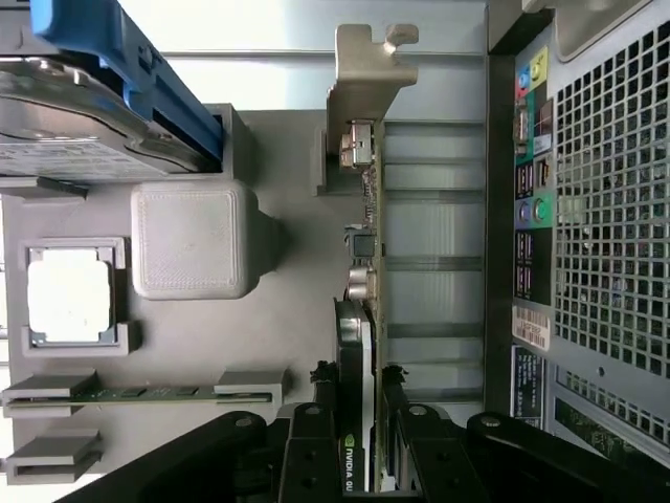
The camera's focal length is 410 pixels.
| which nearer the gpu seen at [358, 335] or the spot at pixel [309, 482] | The spot at pixel [309, 482] |
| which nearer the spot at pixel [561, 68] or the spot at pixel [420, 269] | The spot at pixel [561, 68] |
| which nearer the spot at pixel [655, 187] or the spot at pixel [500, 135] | The spot at pixel [655, 187] |
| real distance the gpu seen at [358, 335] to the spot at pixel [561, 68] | 6.0 inches |
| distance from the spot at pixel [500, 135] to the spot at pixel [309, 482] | 8.2 inches |
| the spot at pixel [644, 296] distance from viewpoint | 5.3 inches |
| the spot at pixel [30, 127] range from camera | 4.7 inches |
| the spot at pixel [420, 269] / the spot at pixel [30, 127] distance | 7.6 inches |
